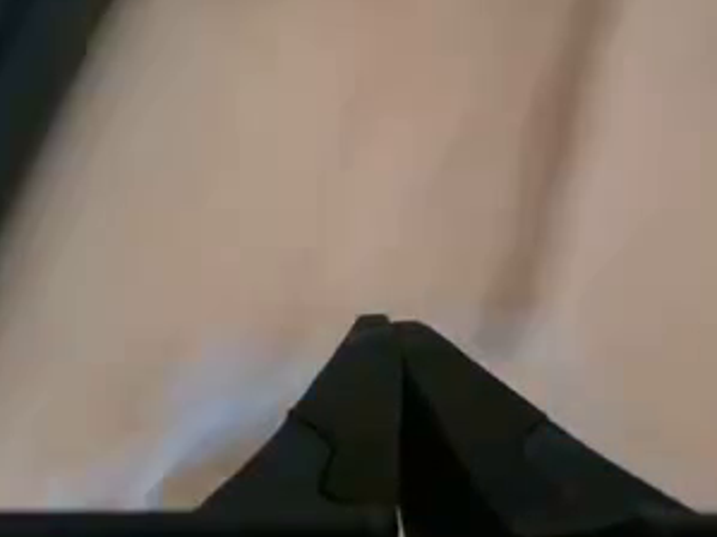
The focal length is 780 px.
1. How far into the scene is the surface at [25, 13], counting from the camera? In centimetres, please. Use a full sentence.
From where the picture was taken, the surface at [25, 13] is about 14.4 cm away.
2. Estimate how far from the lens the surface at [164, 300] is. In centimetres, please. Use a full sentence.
In camera coordinates, the surface at [164, 300] has a depth of 15.7 cm.
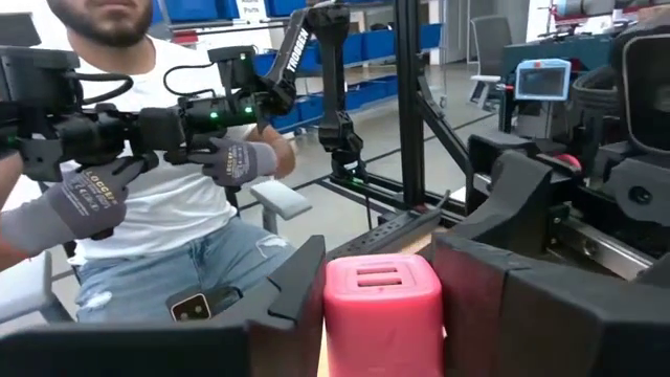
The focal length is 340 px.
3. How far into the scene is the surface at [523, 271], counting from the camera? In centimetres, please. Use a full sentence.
From where the picture was taken, the surface at [523, 271] is about 6.2 cm away.
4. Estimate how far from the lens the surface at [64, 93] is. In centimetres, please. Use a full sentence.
In camera coordinates, the surface at [64, 93] has a depth of 34.9 cm.
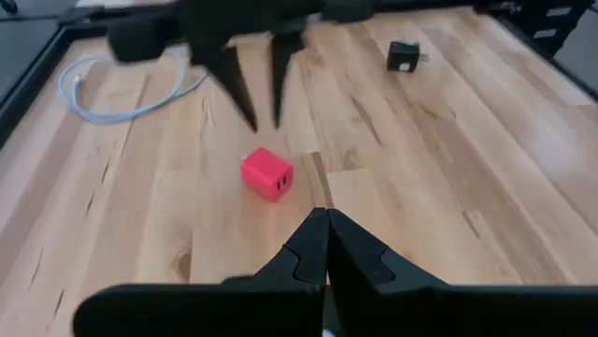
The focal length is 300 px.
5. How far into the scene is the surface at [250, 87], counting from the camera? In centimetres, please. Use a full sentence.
From where the picture was taken, the surface at [250, 87] is about 41.9 cm away.
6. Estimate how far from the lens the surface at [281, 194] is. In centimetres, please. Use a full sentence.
In camera coordinates, the surface at [281, 194] has a depth of 29.9 cm.
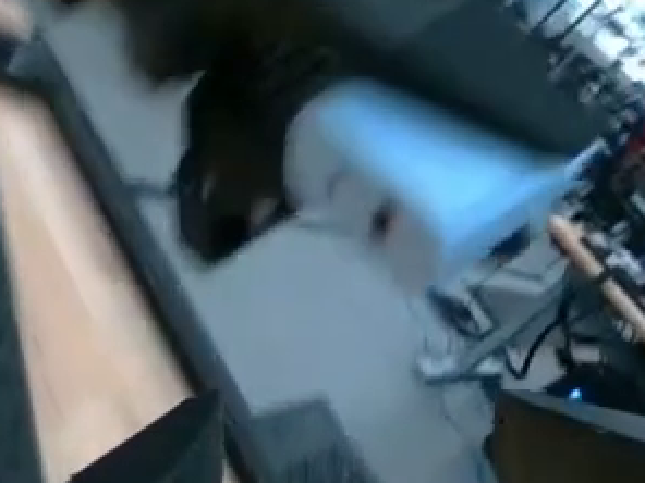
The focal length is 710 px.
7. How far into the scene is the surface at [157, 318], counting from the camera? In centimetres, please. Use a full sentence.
From where the picture was taken, the surface at [157, 318] is about 52.4 cm away.
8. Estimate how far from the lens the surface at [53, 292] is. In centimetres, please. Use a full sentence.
In camera coordinates, the surface at [53, 292] has a depth of 47.1 cm.
